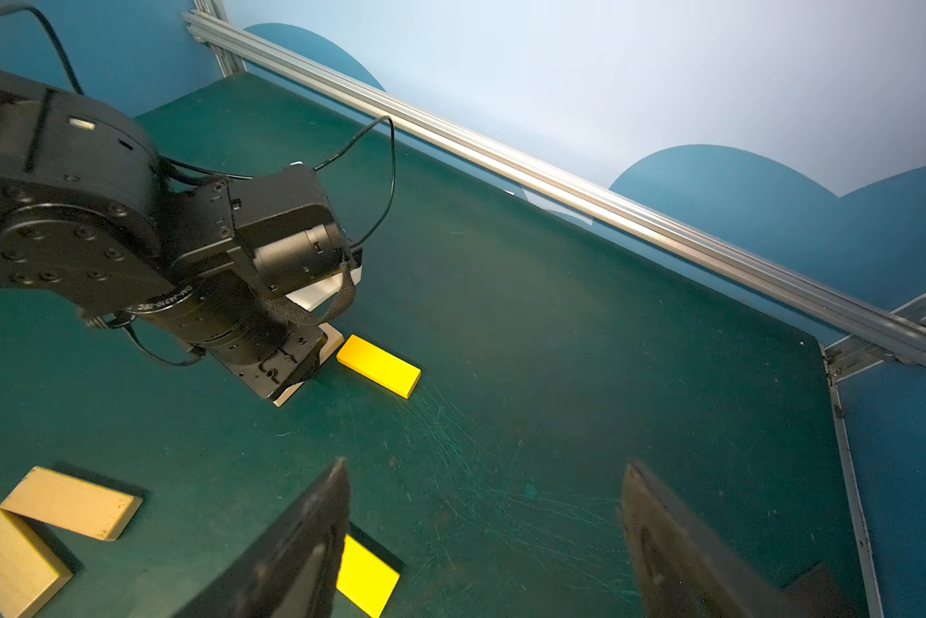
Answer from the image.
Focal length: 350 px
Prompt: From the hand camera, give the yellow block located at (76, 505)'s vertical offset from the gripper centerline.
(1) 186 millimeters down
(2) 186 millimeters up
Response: (1)

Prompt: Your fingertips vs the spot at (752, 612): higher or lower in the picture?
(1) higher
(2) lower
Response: (1)

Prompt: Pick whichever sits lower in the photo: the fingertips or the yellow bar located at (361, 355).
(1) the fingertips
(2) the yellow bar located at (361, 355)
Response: (1)

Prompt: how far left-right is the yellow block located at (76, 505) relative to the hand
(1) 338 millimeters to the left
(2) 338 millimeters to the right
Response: (1)

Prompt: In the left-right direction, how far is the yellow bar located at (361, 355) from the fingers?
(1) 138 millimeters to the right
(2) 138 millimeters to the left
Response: (2)

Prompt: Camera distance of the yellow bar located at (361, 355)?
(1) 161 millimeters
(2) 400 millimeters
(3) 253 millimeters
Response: (2)

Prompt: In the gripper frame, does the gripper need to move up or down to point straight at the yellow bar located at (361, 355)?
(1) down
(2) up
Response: (1)

